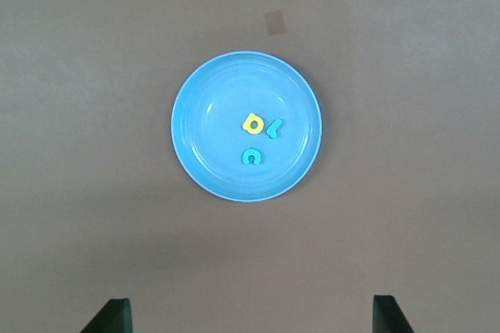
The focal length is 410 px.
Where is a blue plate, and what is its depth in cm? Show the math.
Position in the image: (205, 149)
Endpoints: (171, 126), (322, 126)
Span in pixels = 322 - 171 = 151 px
Actual span ~ 19.8 cm
Depth = focal length * actual span / span in pixels = 410 * 19.8 / 151 = 53.8 cm
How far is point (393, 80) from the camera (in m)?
0.546
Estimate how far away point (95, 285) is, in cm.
59.5
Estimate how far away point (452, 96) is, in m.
0.547
